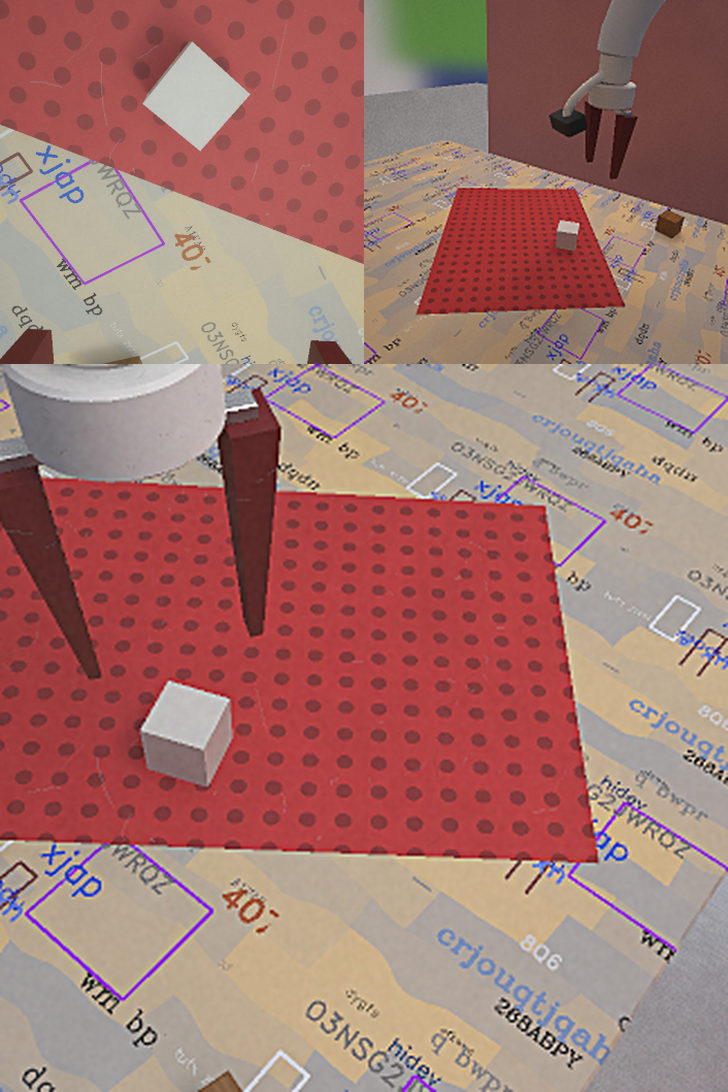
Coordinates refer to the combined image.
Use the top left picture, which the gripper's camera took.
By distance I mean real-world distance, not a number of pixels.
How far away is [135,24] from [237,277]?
0.172m

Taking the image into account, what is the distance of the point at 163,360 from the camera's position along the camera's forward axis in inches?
11.21

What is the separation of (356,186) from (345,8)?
10.4 cm

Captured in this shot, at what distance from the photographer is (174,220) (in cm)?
24.5

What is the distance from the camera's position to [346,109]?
0.223 metres

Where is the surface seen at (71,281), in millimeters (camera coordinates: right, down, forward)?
(-75, 68, 259)

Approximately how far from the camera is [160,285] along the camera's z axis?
262mm

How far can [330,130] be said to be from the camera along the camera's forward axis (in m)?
0.227

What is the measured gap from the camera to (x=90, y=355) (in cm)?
28.1

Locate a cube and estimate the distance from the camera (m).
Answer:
(195, 96), 0.183 m

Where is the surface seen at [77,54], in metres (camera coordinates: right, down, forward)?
(-0.057, -0.070, 0.209)

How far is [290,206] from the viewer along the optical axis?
0.244 metres

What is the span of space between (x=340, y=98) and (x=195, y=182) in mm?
98

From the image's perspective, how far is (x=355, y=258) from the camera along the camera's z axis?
0.847ft
